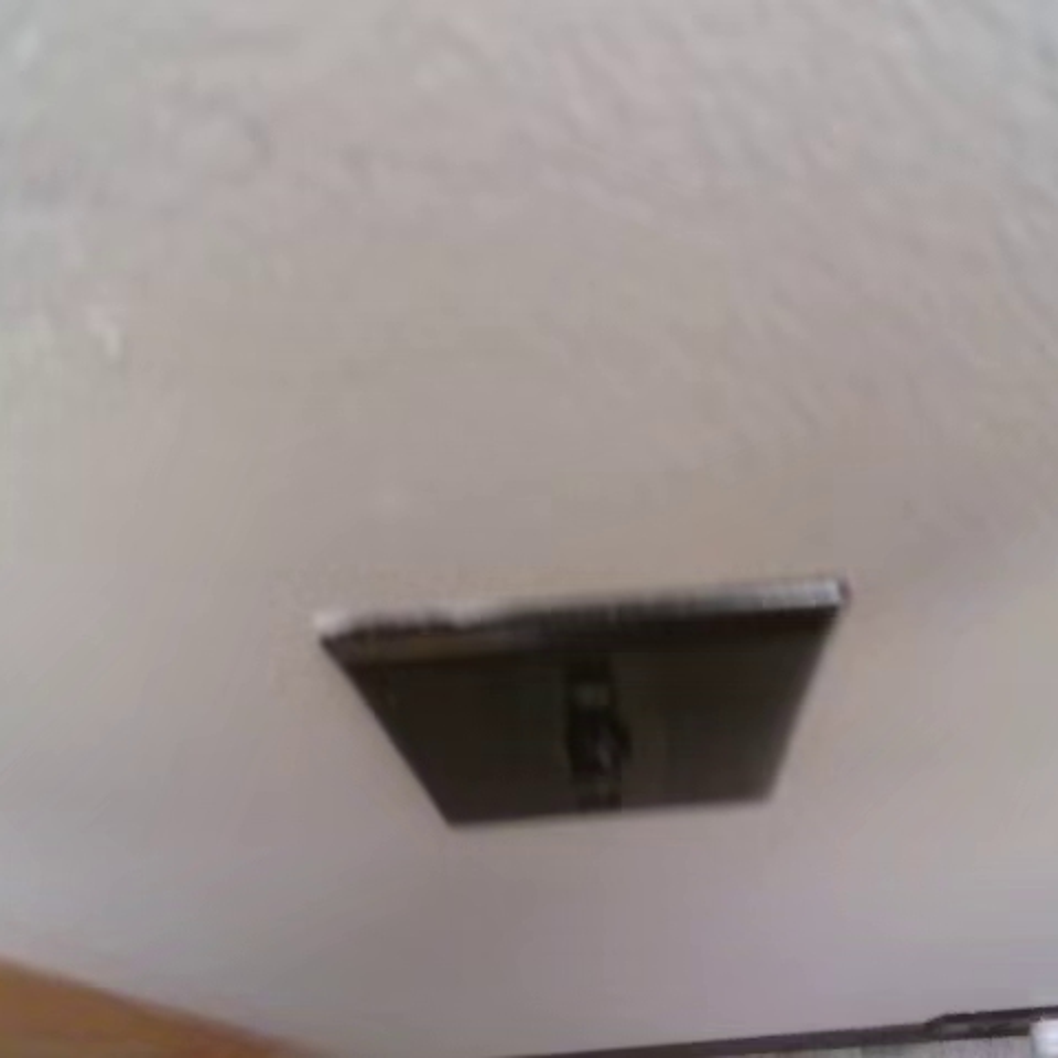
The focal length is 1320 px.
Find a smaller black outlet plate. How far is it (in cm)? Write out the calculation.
Position in the image: (679, 717)
Endpoints: (380, 721), (806, 688)
Apparent size = √((806 - 380)² + (721 - 688)²) = 427 px
Real size ≈ 7.0 cm
Distance = focal length · real size / apparent size = 1320 · 7.0 / 427 = 21.6 cm
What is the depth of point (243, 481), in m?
0.147
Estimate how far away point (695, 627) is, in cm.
18.8
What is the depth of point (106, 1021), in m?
0.486
